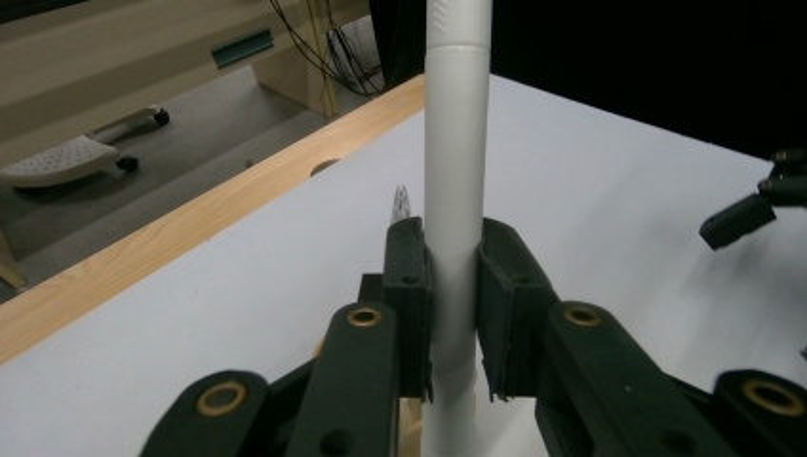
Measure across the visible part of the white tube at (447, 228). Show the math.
Real size ~ 1.2 cm
Edges: (424, 228), (479, 228)
Apparent size = 479 - 424 = 55 px
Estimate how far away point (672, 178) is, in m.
0.373
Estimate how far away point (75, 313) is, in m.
0.347
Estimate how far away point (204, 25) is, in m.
1.275
